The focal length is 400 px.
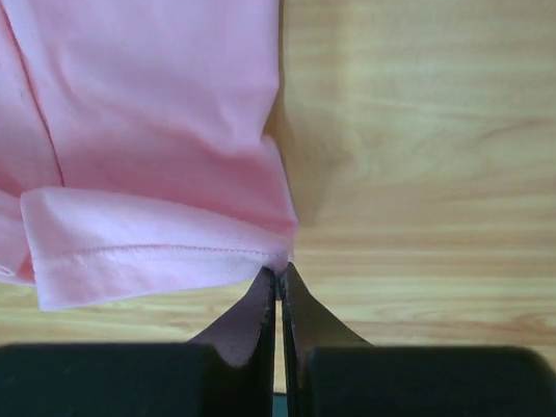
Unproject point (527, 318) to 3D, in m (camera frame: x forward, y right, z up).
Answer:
(0.217, 0.138, -0.061)

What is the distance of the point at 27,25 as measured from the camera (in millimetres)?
173

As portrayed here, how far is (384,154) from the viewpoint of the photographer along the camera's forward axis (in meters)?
0.186

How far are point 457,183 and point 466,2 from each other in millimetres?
76

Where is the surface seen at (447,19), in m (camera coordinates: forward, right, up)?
(0.157, 0.066, 0.074)

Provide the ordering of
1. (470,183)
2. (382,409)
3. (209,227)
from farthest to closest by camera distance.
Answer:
(470,183), (209,227), (382,409)

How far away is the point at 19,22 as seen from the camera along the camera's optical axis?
17.3 cm

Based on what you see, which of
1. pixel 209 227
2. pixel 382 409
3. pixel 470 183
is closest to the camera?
pixel 382 409

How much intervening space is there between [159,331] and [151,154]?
0.416 feet

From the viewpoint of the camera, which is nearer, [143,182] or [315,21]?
[315,21]

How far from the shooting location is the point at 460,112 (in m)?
0.173

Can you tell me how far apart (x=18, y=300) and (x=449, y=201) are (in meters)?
0.275

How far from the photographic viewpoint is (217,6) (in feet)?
0.531

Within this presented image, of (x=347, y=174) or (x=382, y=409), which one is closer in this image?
(x=382, y=409)

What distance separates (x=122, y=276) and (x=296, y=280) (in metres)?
0.089

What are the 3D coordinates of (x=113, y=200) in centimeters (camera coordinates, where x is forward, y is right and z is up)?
(16.7, -6.8, 0.3)

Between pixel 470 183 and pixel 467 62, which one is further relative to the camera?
pixel 470 183

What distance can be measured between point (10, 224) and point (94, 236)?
0.151ft

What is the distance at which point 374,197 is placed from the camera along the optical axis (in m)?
0.196

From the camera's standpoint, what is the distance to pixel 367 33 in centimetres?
16.4

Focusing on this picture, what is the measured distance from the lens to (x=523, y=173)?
0.181 metres

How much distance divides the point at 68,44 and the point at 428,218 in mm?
183

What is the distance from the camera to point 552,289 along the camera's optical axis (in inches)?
8.11
